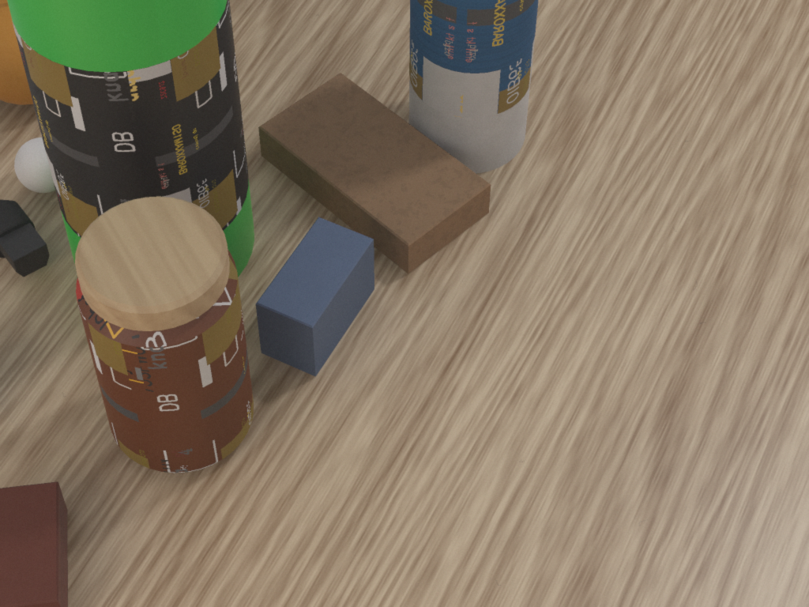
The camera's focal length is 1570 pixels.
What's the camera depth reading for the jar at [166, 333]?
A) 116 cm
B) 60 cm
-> B
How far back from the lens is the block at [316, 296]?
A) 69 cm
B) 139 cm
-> A
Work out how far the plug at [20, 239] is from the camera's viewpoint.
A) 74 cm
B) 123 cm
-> A
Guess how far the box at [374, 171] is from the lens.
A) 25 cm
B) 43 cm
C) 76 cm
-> C
